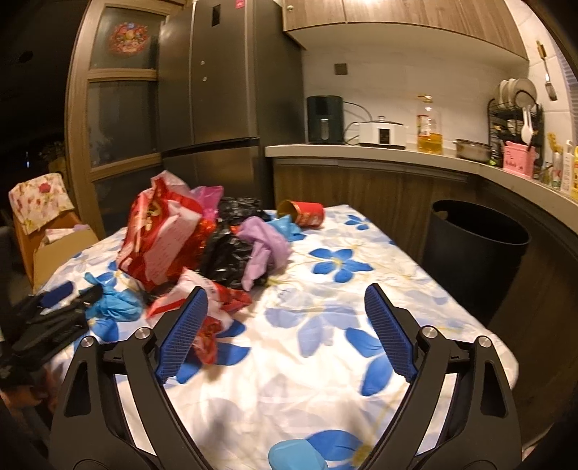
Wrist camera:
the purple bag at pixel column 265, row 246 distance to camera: 283 mm
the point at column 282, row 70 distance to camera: 1014 mm
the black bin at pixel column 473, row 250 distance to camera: 230 mm
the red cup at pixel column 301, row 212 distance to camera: 414 mm
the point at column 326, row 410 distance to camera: 130 mm
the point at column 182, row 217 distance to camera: 237 mm
